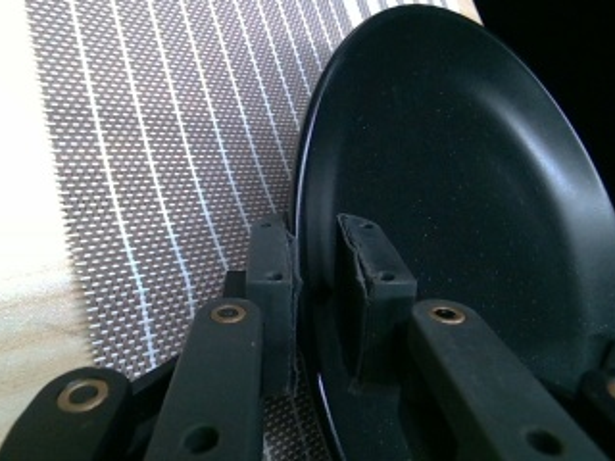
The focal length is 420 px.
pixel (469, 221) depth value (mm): 196
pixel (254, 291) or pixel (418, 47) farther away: pixel (418, 47)
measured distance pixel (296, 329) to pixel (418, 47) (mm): 146
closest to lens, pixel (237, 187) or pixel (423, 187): pixel (237, 187)
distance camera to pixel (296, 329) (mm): 90
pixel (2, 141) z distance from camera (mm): 94
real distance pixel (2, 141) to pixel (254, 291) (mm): 72
